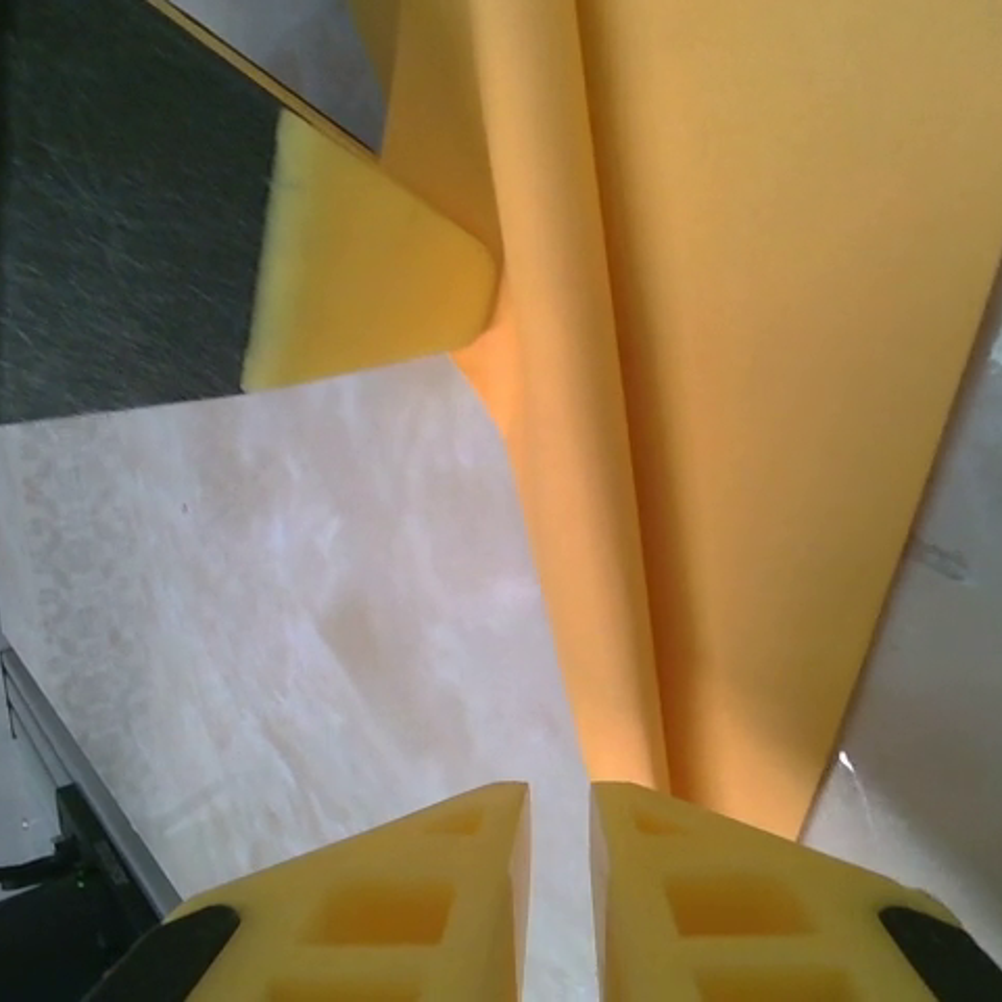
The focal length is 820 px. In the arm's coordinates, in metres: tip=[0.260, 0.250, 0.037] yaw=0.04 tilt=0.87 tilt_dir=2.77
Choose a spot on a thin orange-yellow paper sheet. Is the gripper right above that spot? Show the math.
Thin orange-yellow paper sheet: pixel (746, 203)
Going straight down, the gripper lands at: (709, 750)
Offset right in the picture ≈ 0.006 m
Offset up in the picture ≈ 0.070 m
Picture right, in the arm's axes = (cos(yaw), sin(yaw)) = (cos(0.04), sin(0.04)) = (0.999, 0.040)
Picture up, in the arm's axes = (-sin(yaw), cos(yaw)) = (-0.040, 0.999)
Move = offset right · picture right + offset up · picture up = 0.006 · (0.999, 0.040) + 0.070 · (-0.040, 0.999) = (0.003, 0.070) m
New position = tip + move = (0.260, 0.250) + (0.003, 0.070) = (0.263, 0.320) m
Distance to move = √(0.003² + 0.070²) = 0.070 m
Lined up (within 0.02 m)? 0.070 ≥ 0.02, so no
